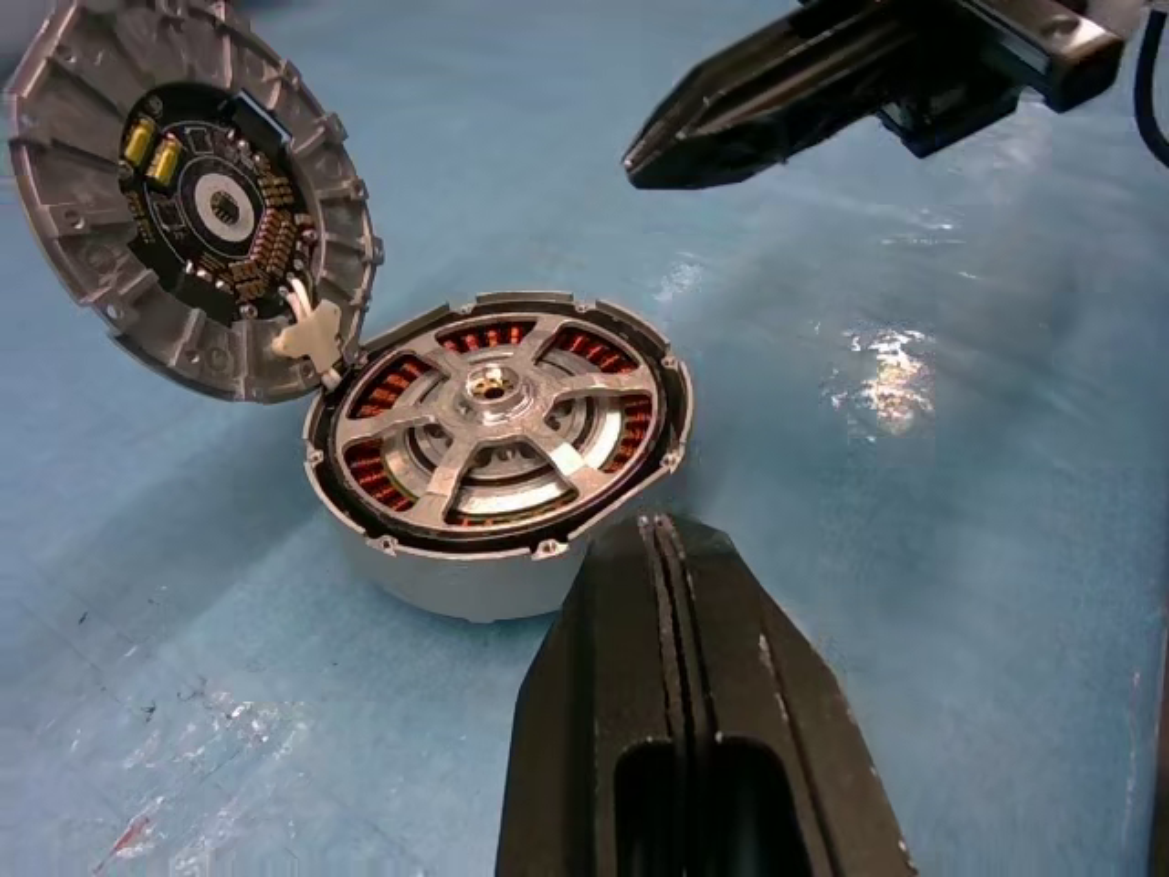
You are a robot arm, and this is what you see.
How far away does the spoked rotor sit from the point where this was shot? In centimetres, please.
Approximately 16.3 centimetres.

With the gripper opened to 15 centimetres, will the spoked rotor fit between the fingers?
yes

